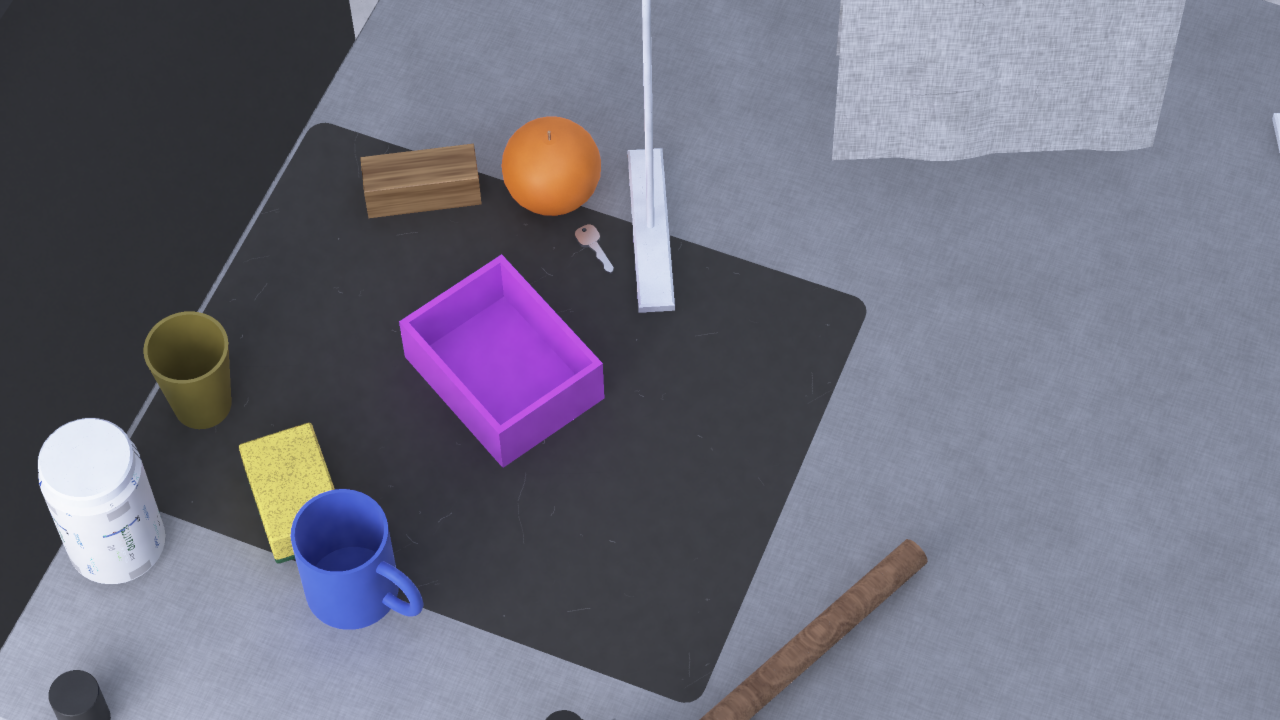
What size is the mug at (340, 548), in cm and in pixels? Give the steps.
Actual size ≈ 11.2 cm
Edges: (317, 495), (374, 622)
Apparent size = √((374 - 317)² + (622 - 495)²) = 139 px
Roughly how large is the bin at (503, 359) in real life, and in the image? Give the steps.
Actual size ≈ 14.6 cm
Edges: (444, 292), (562, 426)
Apparent size = √((562 - 444)² + (426 - 292)²) = 179 px
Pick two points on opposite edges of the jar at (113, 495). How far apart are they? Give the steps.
Actual size ≈ 7.5 cm
Edges: (53, 517), (148, 484)
Apparent size = √((148 - 53)² + (517 - 484)²) = 101 px
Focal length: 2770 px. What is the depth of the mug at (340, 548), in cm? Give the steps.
Depth = focal length · actual size / apparent size = 2770 · 11.2 / 139 = 223.2 cm
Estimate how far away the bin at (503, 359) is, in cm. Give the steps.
Depth = focal length · actual size / apparent size = 2770 · 14.6 / 179 = 225.9 cm
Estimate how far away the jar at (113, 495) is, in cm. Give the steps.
Depth = focal length · actual size / apparent size = 2770 · 7.5 / 101 = 205.7 cm
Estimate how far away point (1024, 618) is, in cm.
214.3
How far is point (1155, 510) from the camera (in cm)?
219.1
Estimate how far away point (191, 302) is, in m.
2.897
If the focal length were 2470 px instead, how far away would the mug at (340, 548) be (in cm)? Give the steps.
Depth = focal length · actual size / apparent size = 2470 · 11.2 / 139 = 199.0 cm
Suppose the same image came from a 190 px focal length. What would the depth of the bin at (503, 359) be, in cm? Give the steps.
Depth = focal length · actual size / apparent size = 190 · 14.6 / 179 = 15.5 cm
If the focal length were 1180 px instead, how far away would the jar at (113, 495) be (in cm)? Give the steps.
Depth = focal length · actual size / apparent size = 1180 · 7.5 / 101 = 87.6 cm
